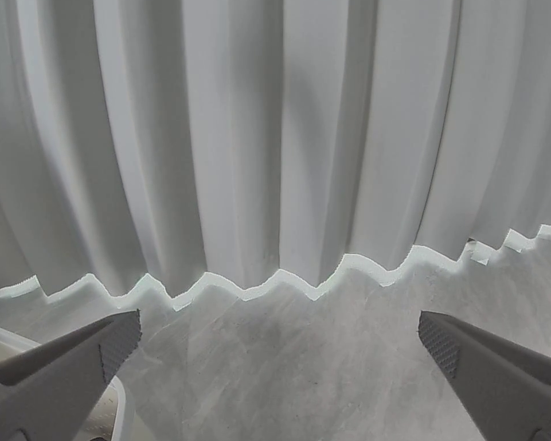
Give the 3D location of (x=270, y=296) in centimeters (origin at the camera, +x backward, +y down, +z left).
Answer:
(-84.6, 21.5, 1.4)

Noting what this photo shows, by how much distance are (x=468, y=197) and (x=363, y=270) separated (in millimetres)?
379

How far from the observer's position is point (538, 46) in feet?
1.75

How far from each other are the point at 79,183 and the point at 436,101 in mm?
814

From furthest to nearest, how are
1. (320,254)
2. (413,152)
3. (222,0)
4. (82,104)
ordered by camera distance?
(320,254), (413,152), (82,104), (222,0)

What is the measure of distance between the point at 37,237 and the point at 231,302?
55.9 centimetres

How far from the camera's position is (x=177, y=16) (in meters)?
0.48

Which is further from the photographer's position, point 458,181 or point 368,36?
point 458,181

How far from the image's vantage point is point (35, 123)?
571 millimetres

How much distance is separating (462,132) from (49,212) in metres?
1.11

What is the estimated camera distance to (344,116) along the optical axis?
1.907 ft

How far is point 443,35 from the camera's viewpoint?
0.50 metres

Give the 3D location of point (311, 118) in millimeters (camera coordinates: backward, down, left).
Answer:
(-598, -212, -77)

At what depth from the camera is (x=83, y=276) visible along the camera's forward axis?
0.83 meters

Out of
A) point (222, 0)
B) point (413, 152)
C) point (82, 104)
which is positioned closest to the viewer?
point (222, 0)

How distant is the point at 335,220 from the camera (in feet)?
2.44

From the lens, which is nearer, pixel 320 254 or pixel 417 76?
pixel 417 76

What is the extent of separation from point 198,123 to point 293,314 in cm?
53.7

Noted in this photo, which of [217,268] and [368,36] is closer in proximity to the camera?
[368,36]

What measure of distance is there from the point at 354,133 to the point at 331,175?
111mm

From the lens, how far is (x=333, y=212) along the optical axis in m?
0.72

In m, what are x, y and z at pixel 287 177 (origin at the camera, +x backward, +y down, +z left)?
(-0.705, -0.101, -0.029)

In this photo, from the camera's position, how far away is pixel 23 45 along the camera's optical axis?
46.3 cm
